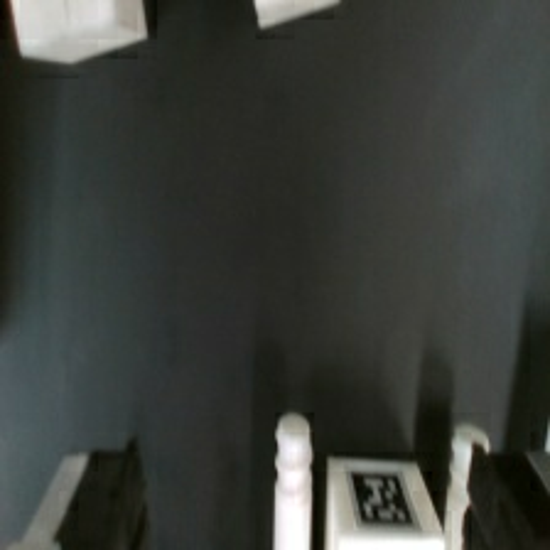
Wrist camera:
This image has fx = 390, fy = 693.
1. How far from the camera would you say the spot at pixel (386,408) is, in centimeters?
About 17.0 cm.
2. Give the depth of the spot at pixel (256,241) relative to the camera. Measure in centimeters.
Looks like 15.9 cm.
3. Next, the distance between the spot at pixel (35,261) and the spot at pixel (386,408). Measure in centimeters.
It's about 15.1 cm.
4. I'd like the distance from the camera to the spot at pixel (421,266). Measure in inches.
It's roughly 6.3 in from the lens.
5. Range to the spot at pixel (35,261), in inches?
The spot at pixel (35,261) sits about 6.3 in away.
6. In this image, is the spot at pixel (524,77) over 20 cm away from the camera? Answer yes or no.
no
